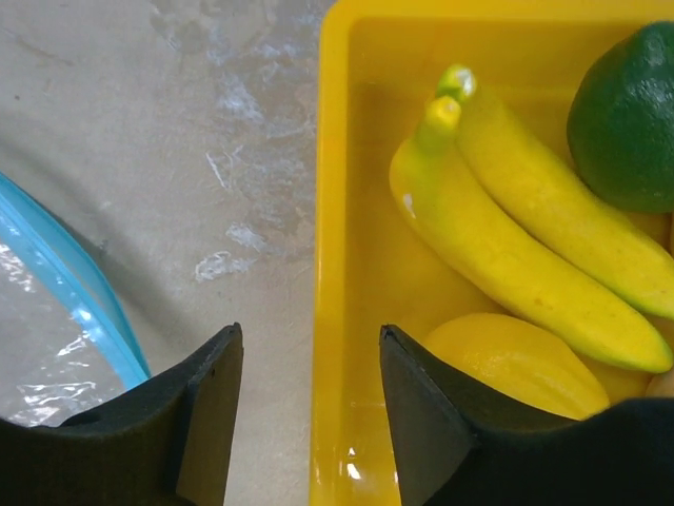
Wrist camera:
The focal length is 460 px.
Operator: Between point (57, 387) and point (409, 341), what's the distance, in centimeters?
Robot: approx. 20.9cm
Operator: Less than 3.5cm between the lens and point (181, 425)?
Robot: nope
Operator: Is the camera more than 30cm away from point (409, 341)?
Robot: nope
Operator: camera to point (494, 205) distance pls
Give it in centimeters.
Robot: approx. 21.2cm
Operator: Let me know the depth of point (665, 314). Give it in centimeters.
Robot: approx. 20.9cm
